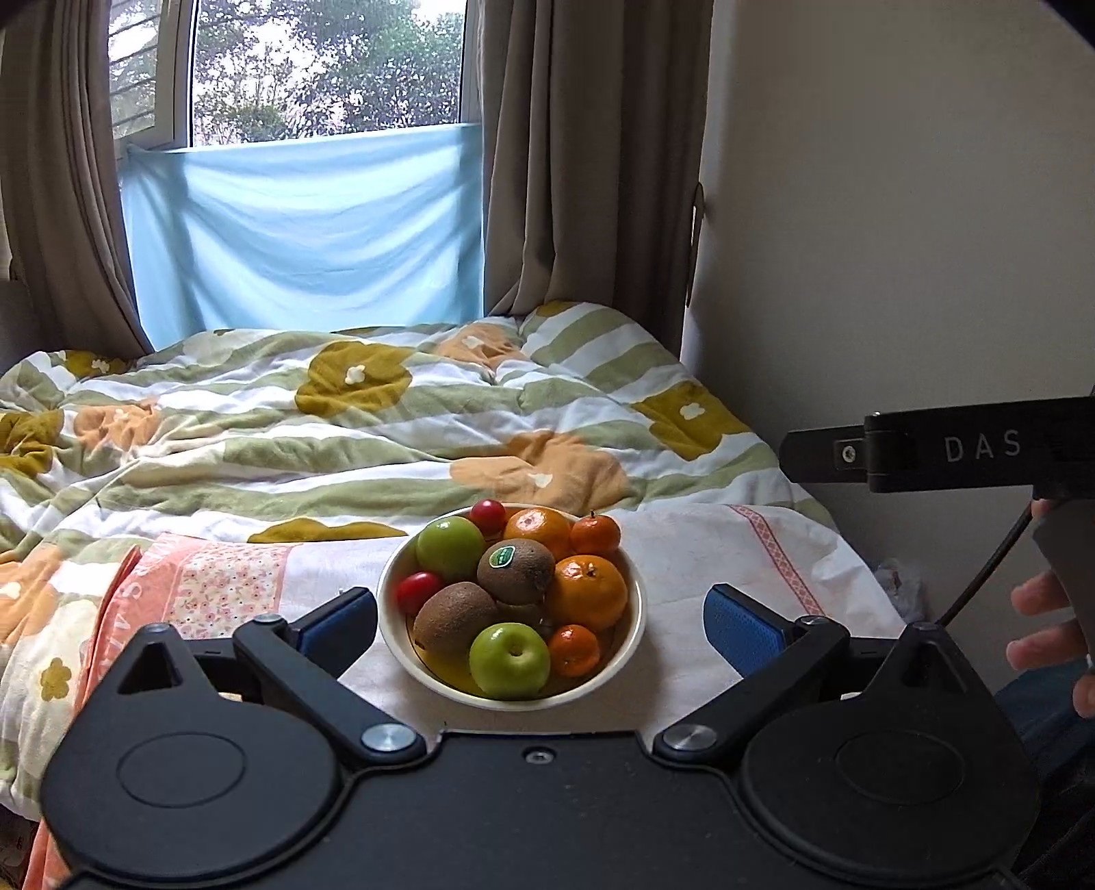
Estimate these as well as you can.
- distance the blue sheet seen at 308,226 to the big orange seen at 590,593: 144.3 centimeters
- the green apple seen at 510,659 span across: 5.2 centimeters
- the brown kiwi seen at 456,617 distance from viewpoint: 33.0 centimeters
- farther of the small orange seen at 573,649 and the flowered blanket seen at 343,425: the flowered blanket
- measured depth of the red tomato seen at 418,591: 36.3 centimeters
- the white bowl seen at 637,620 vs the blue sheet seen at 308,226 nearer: the white bowl
